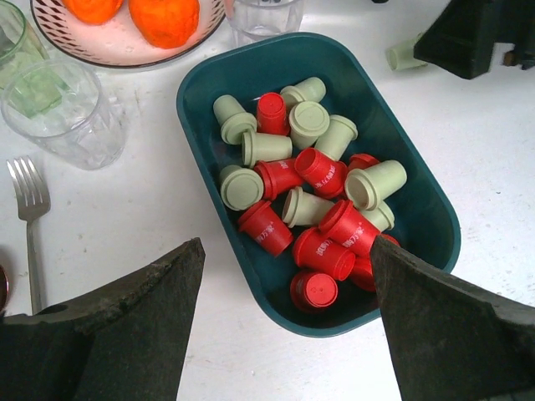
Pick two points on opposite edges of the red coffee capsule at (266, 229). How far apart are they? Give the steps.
True size ≈ 4.4 cm
Edges: (248, 209), (284, 249)
Apparent size = √((284 - 248)² + (249 - 209)²) = 54 px
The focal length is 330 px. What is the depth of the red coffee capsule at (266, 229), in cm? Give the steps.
Depth = focal length × true size / apparent size = 330 × 4.4 / 54 = 26.9 cm
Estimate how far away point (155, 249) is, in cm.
28.8
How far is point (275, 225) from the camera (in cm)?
27.1
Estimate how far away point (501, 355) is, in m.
0.065
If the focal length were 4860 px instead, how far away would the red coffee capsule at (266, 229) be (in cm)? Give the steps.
Depth = focal length × true size / apparent size = 4860 × 4.4 / 54 = 396.0 cm
